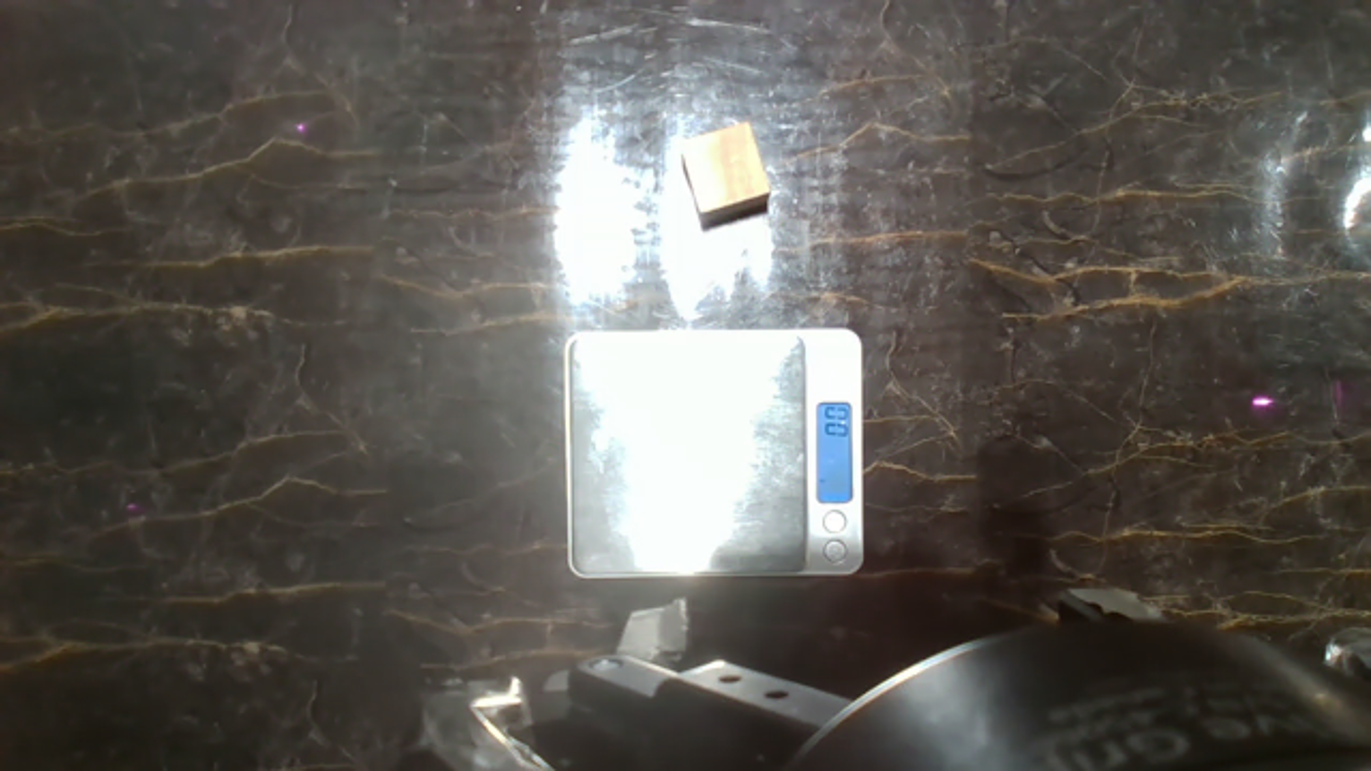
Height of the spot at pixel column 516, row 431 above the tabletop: 0.000 m
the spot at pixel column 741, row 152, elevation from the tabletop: 0.027 m
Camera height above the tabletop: 0.422 m
